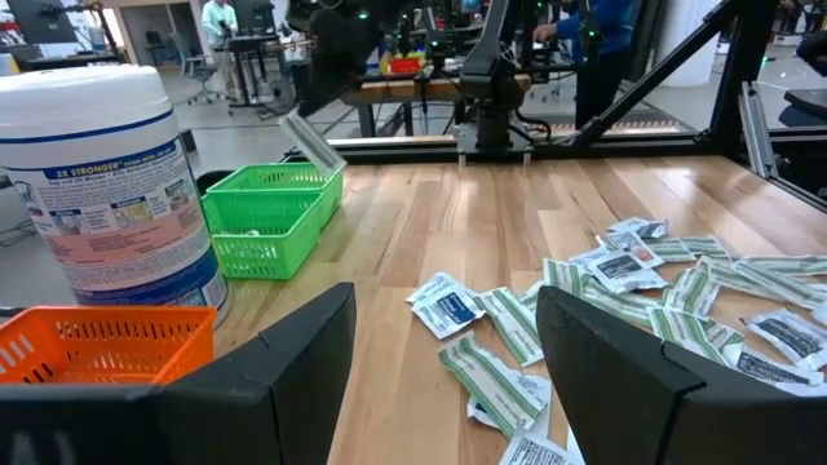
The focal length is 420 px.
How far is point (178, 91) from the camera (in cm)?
484.2
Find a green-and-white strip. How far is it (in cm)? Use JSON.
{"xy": [478, 368], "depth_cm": 30.5}
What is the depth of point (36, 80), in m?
0.251
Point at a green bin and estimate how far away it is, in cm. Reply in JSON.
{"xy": [265, 221], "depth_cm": 52.5}
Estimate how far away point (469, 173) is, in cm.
69.0
